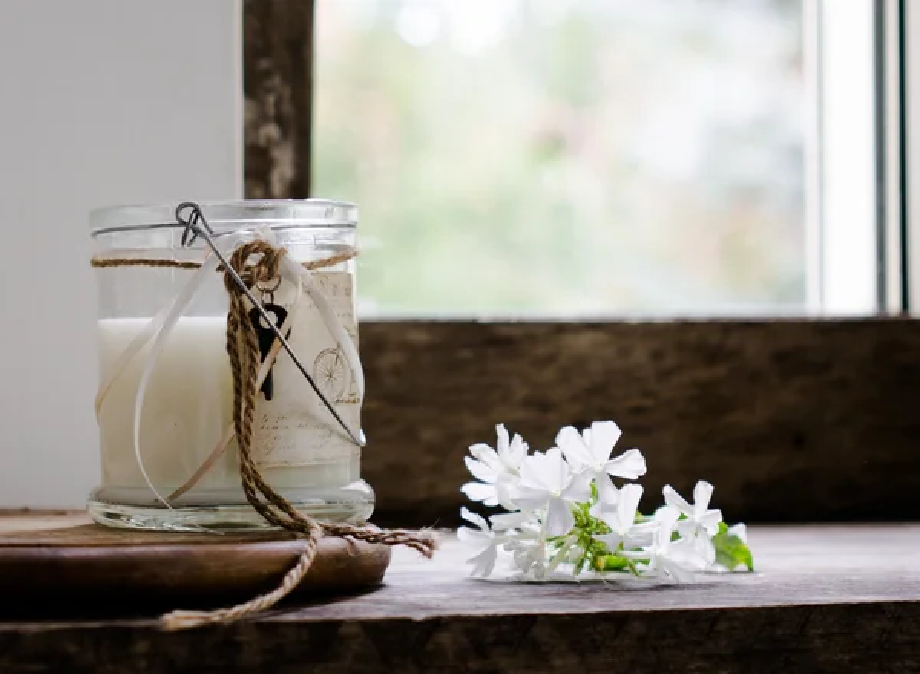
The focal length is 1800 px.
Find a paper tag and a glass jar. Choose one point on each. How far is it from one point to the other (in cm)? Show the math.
Paper tag: pixel (295, 395), depth ≈ 64.0 cm
Glass jar: pixel (203, 374), depth ≈ 63.8 cm
Gap in the image plane ≈ 3.3 cm
Depth gap = 64.0 − 63.8 = 0.2 cm
Total distance = √(gap in the image plane² + depth gap²) = √(3.3² + 0.2²) = 3.3 cm
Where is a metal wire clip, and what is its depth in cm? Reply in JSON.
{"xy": [207, 238], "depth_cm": 63.6}
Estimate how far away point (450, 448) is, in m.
0.84
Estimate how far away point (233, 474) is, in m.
0.64
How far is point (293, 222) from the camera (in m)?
0.65
